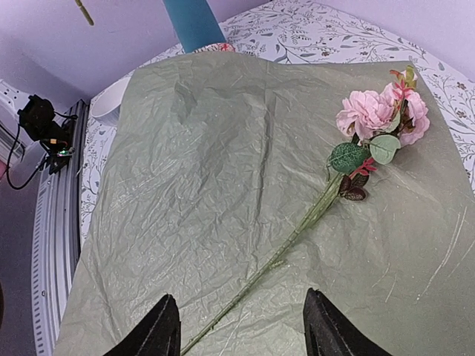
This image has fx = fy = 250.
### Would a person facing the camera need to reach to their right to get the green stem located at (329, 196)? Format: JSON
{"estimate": "no"}

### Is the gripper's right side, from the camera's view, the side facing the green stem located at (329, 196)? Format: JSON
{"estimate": "yes"}

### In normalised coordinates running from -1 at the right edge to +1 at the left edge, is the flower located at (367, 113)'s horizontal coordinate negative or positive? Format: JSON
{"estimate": "negative"}

